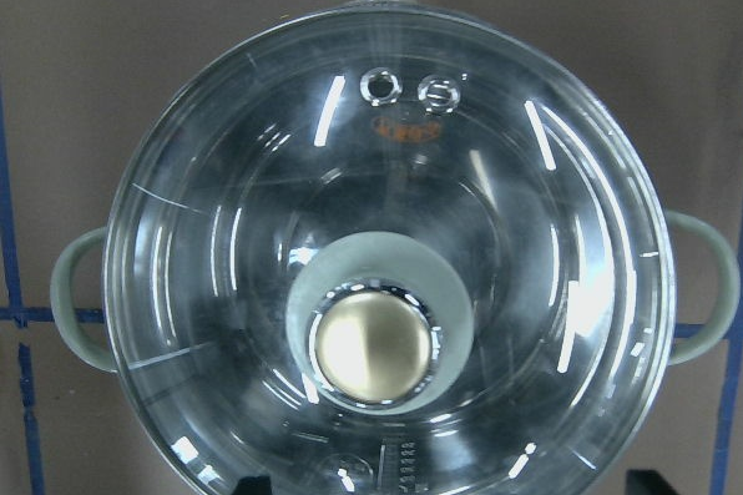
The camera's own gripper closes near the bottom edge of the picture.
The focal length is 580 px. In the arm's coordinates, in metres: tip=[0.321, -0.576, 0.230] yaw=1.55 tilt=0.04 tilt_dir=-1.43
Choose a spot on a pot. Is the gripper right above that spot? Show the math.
Pot: at (389, 282)
Spot straight below the gripper: (432, 323)
Gap right in the image ≈ -0.016 m
Gap up in the image ≈ 0.052 m
Image right, in the arm's axes = (cos(yaw), sin(yaw)) = (cos(1.55), sin(1.55)) = (0.021, 1.000)
Image up, in the arm's axes = (-sin(yaw), cos(yaw)) = (-1.000, 0.021)
Move = gap right × image right + gap up × image up = -0.016 × (0.021, 1.000) + 0.052 × (-1.000, 0.021) = (-0.052, -0.015) m
New position = tip + move = (0.321, -0.576) + (-0.052, -0.015) = (0.269, -0.591) m
Length of the move = √((-0.052)² + (-0.015)²) = 0.054 m
Lined up (within 0.02 m)? 0.054 ≥ 0.02, so no
